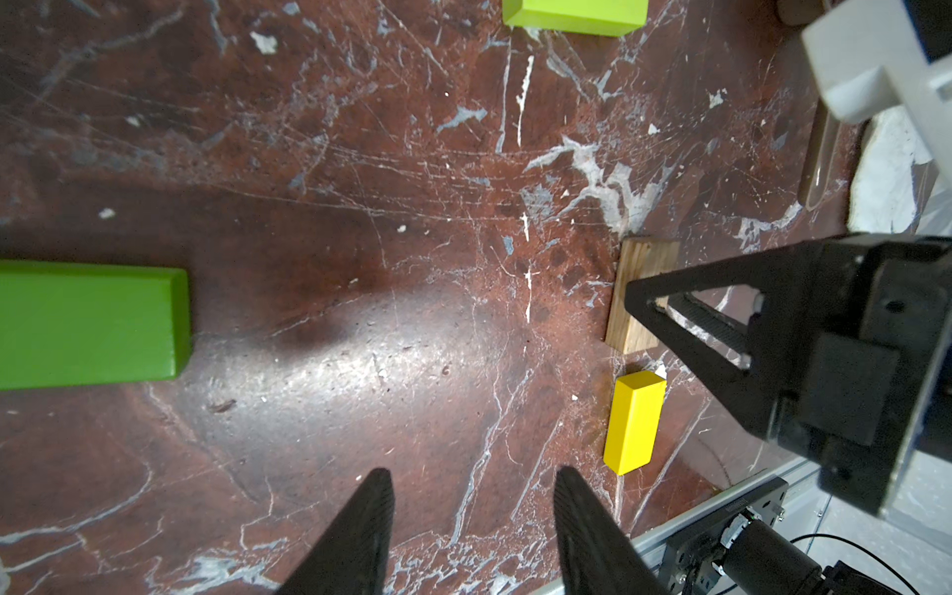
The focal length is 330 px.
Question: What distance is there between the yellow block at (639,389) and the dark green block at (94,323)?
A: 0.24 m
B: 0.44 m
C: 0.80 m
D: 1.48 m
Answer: A: 0.24 m

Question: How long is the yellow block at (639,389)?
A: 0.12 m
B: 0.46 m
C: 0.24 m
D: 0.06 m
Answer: D: 0.06 m

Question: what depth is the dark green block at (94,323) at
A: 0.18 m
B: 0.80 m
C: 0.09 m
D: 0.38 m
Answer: C: 0.09 m

